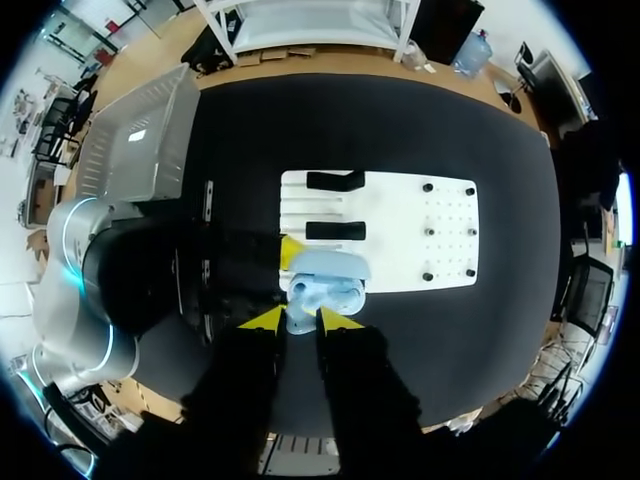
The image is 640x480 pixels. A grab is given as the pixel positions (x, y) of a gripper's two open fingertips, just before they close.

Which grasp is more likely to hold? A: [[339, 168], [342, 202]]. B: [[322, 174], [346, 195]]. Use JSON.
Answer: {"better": "A", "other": "finger_hits_object"}

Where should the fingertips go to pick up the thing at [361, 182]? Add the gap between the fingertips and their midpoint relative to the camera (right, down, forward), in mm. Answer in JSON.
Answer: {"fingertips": [[334, 169], [334, 201]], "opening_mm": 41, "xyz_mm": [34, -61, 261]}

